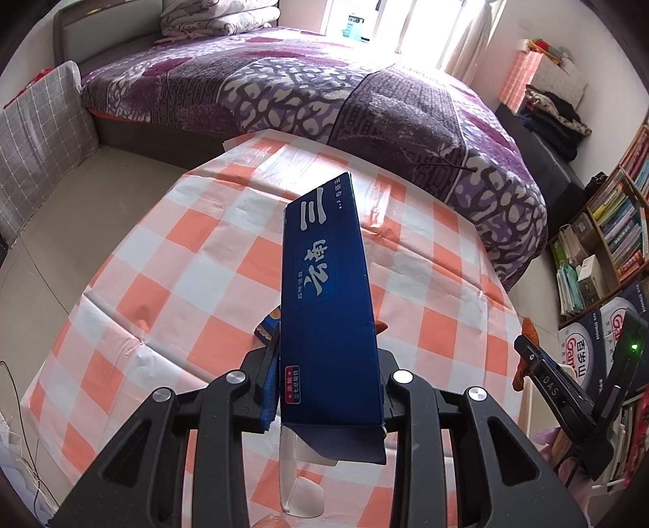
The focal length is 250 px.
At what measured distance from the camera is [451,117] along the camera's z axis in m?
0.49

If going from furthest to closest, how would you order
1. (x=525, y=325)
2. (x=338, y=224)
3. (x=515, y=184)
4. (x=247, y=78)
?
1. (x=247, y=78)
2. (x=515, y=184)
3. (x=525, y=325)
4. (x=338, y=224)

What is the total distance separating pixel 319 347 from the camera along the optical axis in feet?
0.28

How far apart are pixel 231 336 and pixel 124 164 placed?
0.93 meters

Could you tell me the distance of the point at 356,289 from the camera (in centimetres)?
8.7

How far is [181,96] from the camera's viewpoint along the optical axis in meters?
0.45

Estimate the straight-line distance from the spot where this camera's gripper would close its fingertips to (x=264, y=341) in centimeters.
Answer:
12.7

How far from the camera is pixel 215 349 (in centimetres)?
22.5

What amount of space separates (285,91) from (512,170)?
1.719 feet

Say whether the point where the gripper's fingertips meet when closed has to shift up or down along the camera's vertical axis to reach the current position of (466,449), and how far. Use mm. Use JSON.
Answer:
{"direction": "down", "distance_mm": 18}

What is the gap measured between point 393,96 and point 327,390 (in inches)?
23.07

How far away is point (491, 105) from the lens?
150.1cm

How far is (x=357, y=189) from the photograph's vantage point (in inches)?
14.56

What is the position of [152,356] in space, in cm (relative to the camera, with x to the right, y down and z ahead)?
(-17.2, 9.0, 20.4)

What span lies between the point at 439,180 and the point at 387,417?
1.543ft

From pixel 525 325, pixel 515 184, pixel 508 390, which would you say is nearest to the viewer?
pixel 525 325

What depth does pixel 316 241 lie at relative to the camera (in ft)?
0.34

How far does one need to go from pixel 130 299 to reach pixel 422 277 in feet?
1.19

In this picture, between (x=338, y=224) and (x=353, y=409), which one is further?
(x=338, y=224)

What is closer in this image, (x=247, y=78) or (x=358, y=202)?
(x=358, y=202)

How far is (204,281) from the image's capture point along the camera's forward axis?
0.26 meters

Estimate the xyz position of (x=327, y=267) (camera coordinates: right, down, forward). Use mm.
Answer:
(3, -1, 96)

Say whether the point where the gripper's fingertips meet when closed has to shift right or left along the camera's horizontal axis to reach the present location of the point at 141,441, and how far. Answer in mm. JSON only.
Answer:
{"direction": "left", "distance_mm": 51}

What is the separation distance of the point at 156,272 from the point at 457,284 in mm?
394

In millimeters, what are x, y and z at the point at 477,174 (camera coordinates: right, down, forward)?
(313, -188, 397)

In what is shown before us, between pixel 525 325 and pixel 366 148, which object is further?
pixel 366 148

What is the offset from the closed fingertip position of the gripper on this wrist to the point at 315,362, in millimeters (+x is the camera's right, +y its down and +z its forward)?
(-1, -3, -48)
